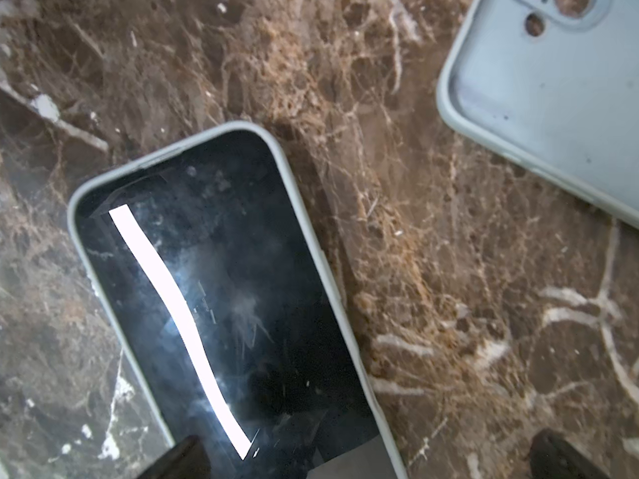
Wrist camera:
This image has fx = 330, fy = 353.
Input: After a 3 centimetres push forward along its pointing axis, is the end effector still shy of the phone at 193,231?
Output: yep
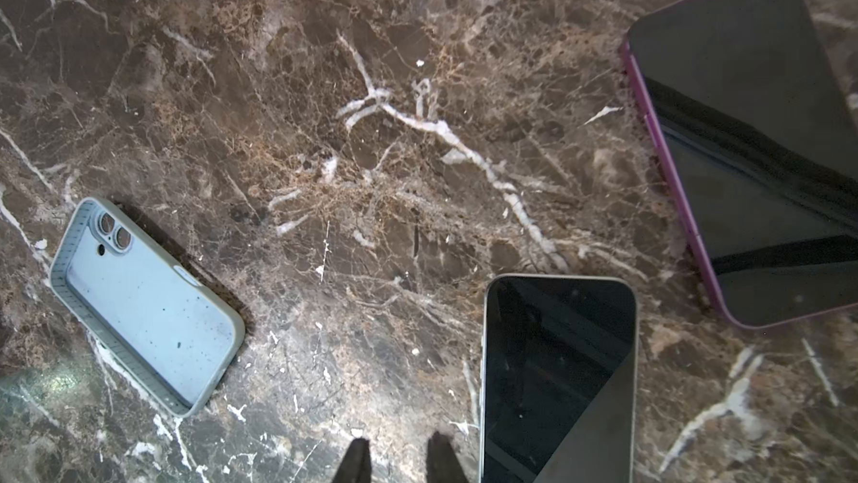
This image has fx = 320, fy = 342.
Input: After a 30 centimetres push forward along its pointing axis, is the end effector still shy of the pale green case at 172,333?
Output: nope
